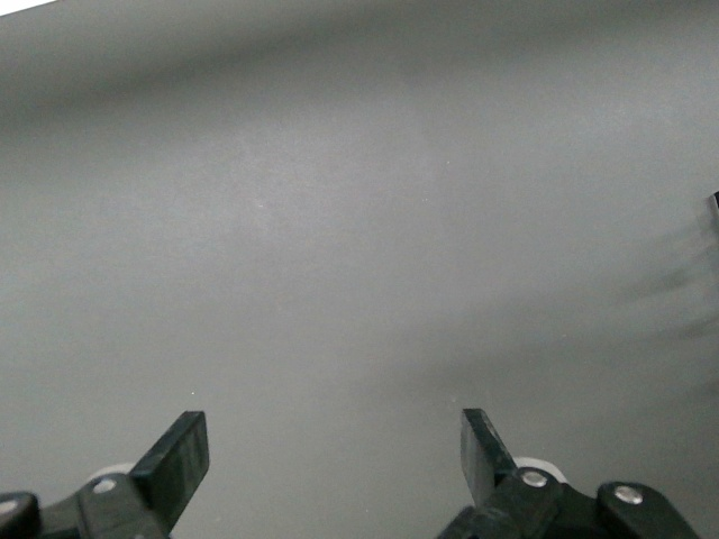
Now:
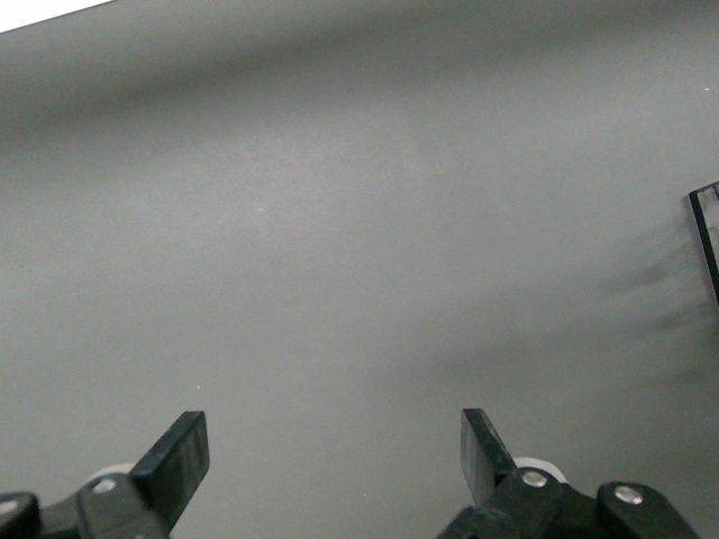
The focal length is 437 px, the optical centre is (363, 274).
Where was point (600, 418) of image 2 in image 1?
[618, 431]
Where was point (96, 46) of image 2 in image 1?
[90, 33]
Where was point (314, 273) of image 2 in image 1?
[316, 274]
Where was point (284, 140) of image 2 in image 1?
[287, 134]
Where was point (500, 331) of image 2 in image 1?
[512, 338]
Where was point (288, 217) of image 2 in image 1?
[289, 214]
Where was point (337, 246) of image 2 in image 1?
[341, 245]
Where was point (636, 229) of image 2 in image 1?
[657, 231]
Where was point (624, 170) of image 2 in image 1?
[644, 168]
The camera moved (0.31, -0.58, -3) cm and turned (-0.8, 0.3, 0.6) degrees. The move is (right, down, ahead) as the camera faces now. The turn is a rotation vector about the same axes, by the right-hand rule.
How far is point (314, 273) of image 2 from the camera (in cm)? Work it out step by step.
Same point in image 1: (316, 274)
Lens distortion: small
With the camera's turn undone = (316, 274) rotated by (0.8, -0.3, -0.6) degrees = (314, 268)
Parallax in y = 268 - 273 = -5 px, too small to triangulate
Depth by eye ~ 56.5 cm
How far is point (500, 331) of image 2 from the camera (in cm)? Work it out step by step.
Same point in image 1: (512, 338)
Lens distortion: small
With the camera's turn undone = (512, 338) rotated by (0.8, -0.3, -0.6) degrees = (510, 330)
Parallax in x = 510 - 500 = 10 px
Pixels from centre = 510 - 363 = 147 px
Depth = (focal length * move right - pixels from centre * move ahead) / parallax = (437 * 0.31 - 147 * (-3)) / 10 = (135.47 - (-441)) / 10 = 576.47 / 10 = 57.6 cm
